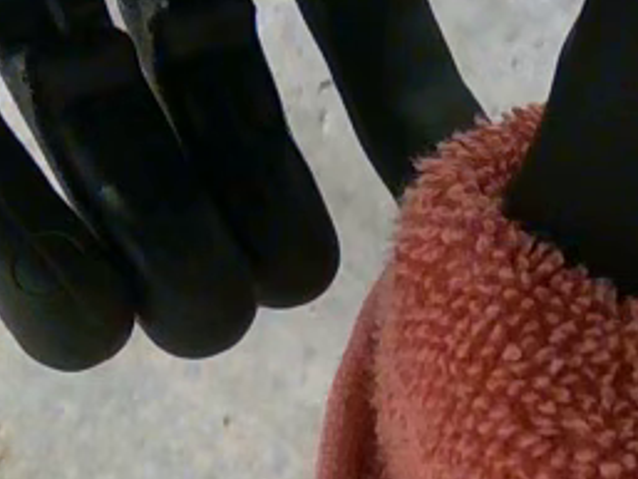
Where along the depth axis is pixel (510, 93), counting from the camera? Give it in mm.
646 millimetres.

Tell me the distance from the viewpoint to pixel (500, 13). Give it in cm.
65.5 centimetres.

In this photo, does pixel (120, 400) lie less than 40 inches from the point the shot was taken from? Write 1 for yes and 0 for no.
1

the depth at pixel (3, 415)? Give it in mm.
591 millimetres.

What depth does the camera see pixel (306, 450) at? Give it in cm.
59.9 centimetres.

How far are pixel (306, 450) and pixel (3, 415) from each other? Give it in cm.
18.9 centimetres.

